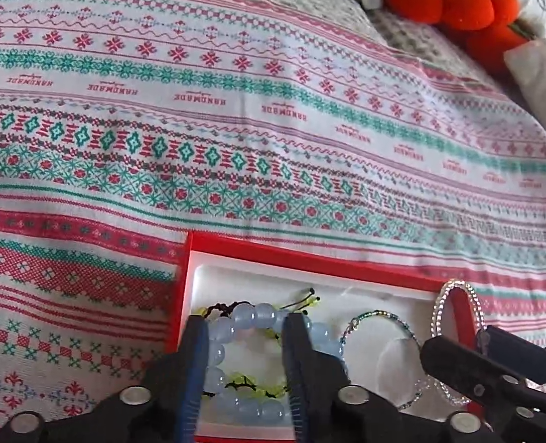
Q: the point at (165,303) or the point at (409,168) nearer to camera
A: The point at (165,303)
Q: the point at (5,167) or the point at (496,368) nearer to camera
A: The point at (496,368)
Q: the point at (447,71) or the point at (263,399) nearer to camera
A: The point at (263,399)
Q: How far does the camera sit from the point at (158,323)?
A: 7.0 inches
